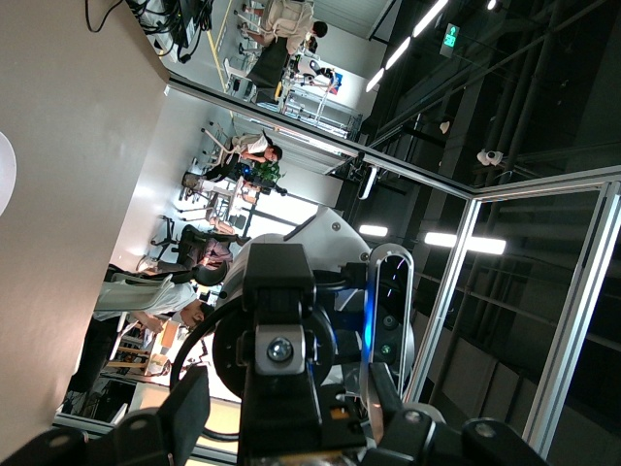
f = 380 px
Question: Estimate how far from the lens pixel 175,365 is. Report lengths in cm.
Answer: The range from the camera to pixel 175,365 is 21.4 centimetres.

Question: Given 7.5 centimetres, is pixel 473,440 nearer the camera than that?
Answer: no

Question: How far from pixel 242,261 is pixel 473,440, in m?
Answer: Measured point to point, pixel 473,440 and pixel 242,261 are 0.174 metres apart.

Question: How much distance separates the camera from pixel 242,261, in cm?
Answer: Pixel 242,261 is at a depth of 24.4 centimetres.

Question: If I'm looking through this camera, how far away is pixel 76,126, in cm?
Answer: The distance between the lens and pixel 76,126 is 77.5 centimetres.

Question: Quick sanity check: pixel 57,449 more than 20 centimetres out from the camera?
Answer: no

